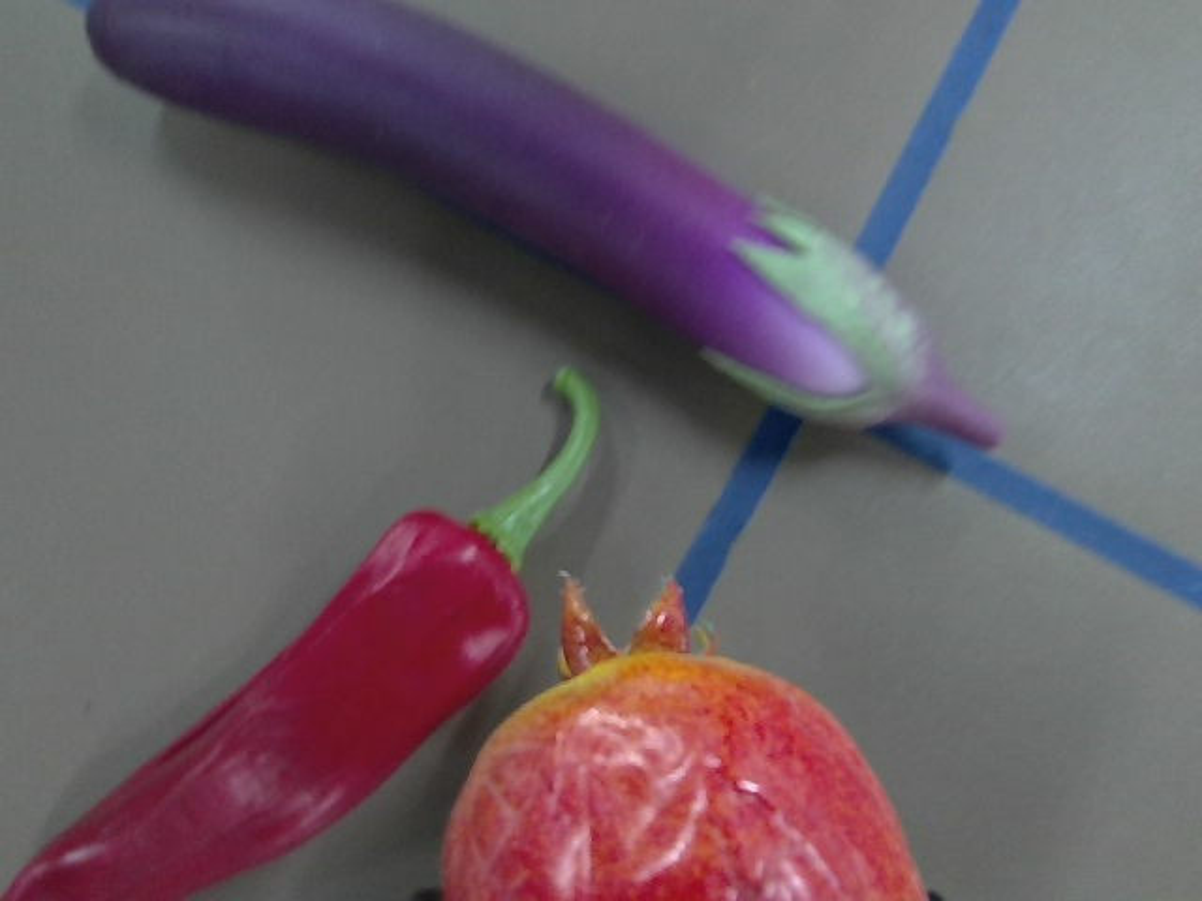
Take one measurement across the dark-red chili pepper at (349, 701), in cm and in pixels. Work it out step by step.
True span ~ 3.5 cm
Edges: (295, 642), (403, 759)
Span in pixels = sqrt((403 - 295)**2 + (759 - 642)**2) = 159 px
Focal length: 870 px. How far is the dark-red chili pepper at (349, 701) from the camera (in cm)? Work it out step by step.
Distance = focal length * true span / span in pixels = 870 * 3.5 / 159 = 19.2 cm
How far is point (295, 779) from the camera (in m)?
0.18
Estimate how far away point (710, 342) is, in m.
0.20
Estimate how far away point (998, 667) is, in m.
0.21
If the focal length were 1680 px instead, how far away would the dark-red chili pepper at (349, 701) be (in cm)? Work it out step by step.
Distance = focal length * true span / span in pixels = 1680 * 3.5 / 159 = 37.0 cm
